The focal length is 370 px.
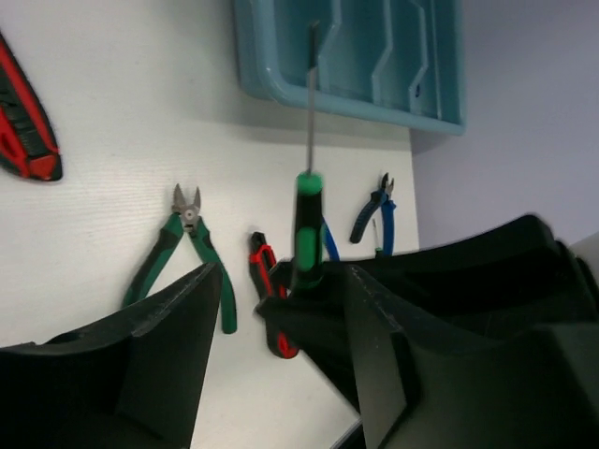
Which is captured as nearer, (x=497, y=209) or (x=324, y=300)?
(x=324, y=300)

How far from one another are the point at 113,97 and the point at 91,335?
27.4 cm

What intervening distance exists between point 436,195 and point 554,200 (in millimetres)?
199

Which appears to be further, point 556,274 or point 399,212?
point 399,212

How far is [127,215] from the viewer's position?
30.1cm

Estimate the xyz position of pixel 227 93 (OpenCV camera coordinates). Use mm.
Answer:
(-70, -142, 379)

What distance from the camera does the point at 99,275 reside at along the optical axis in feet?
0.932

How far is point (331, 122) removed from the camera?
1.689 ft

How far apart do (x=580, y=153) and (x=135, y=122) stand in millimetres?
655

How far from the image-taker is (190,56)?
34.6cm

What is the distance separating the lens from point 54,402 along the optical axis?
54mm

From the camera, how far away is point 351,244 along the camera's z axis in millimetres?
547

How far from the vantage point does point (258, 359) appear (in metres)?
0.408

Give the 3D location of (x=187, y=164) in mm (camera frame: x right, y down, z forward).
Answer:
(-102, -62, 344)

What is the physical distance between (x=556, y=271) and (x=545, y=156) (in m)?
0.587

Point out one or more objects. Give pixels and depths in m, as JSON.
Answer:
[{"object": "screwdriver", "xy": [308, 229], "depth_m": 0.163}]

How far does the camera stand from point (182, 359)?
0.102 meters
